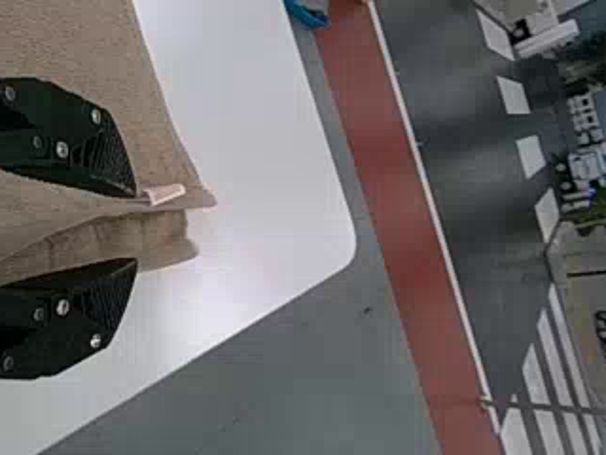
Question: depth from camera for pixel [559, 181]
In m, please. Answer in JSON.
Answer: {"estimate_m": 8.07}

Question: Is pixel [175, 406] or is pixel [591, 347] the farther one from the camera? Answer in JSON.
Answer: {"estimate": "pixel [591, 347]"}

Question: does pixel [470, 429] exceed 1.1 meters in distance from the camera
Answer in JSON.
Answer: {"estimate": true}

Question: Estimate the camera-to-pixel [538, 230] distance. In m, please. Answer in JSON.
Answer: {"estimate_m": 5.64}

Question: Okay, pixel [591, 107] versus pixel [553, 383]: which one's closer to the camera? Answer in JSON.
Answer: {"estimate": "pixel [553, 383]"}

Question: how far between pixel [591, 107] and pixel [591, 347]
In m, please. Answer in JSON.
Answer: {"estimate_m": 7.92}

